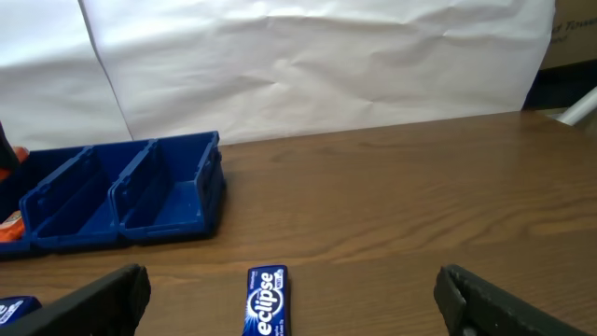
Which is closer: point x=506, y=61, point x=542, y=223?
point x=542, y=223
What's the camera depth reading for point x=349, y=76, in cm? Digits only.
57.0
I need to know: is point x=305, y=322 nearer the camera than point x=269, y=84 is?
Yes.
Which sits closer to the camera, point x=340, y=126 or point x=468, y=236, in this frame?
point x=468, y=236
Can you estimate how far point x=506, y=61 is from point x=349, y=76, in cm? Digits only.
30.5
